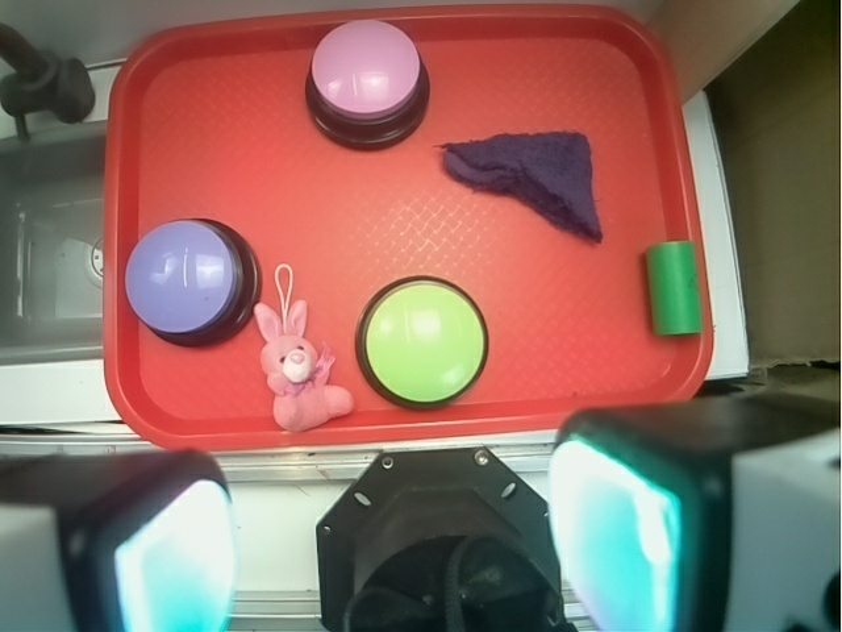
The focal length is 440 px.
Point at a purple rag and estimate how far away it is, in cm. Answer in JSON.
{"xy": [542, 170], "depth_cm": 29.7}
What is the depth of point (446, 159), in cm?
30.4
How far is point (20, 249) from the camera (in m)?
0.312
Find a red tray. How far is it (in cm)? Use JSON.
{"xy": [215, 138], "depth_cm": 31.0}
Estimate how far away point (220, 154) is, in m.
0.309
